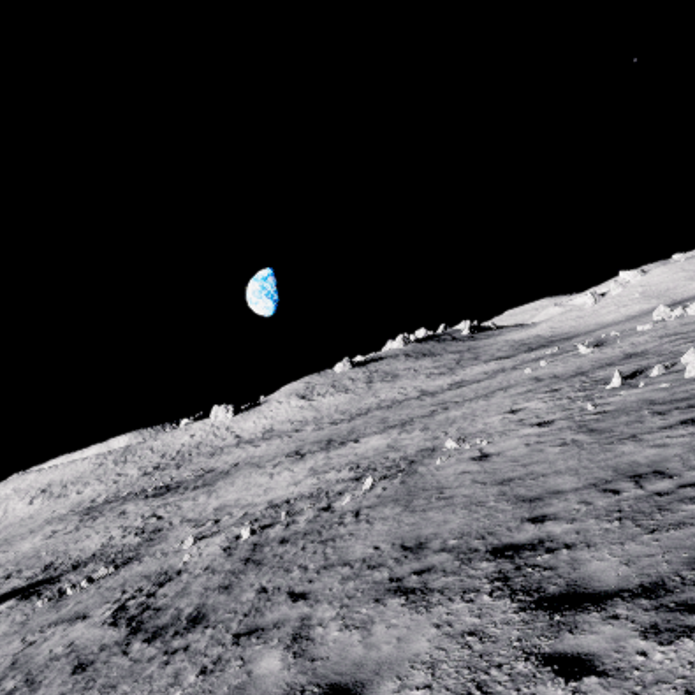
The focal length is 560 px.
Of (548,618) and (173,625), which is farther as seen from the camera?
(173,625)

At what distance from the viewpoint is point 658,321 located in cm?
3872

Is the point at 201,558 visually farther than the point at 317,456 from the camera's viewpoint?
No

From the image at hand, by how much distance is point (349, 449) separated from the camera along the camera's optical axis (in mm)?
31736

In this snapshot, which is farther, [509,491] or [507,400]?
[507,400]

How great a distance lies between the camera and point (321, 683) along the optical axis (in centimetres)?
652

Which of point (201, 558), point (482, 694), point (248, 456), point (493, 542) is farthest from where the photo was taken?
point (248, 456)

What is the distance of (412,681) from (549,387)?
878 inches

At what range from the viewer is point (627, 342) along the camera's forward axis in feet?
109

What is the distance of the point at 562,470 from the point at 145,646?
8088 mm

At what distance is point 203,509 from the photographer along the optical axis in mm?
30350

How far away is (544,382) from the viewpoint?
29.1 m

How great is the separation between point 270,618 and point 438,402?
32.0 m

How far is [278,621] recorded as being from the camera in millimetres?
9075

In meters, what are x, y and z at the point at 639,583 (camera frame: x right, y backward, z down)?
(3.02, -5.67, 2.41)

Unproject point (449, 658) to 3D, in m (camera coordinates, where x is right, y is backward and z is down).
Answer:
(1.06, -5.85, 3.08)

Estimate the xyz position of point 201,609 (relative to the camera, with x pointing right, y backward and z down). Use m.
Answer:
(-2.62, -11.62, 4.86)

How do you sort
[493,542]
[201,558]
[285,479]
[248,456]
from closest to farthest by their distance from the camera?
[493,542]
[201,558]
[285,479]
[248,456]

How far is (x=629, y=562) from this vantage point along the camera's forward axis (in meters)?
6.20

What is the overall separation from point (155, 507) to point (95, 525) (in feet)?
17.7

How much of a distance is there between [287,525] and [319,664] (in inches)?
402

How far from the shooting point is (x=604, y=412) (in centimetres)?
1529

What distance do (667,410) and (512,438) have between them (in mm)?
5034
